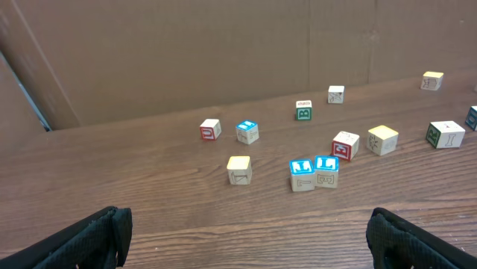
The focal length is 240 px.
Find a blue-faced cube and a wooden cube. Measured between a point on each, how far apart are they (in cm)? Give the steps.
Blue-faced cube: at (303, 179), depth ≈ 31.3 cm
Wooden cube: at (381, 142), depth ≈ 35.1 cm
Difference across the image ≈ 13.3 cm
Depth difference = 35.1 - 31.3 = 3.8 cm
Distance = √(difference across the image² + depth difference²) = √(13.3² + 3.8²) = 13.8 cm
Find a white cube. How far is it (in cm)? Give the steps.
Location: (247, 128)
Edges: (247, 120), (247, 143)
Span in the image = 143 - 120 = 23 px
Actual span ≈ 4.3 cm
Distance from the camera = focal length · actual span / span in the image = 240 · 4.3 / 23 = 44.9 cm
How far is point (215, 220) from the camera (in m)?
0.30
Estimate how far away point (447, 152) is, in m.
0.34
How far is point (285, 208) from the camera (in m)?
0.30
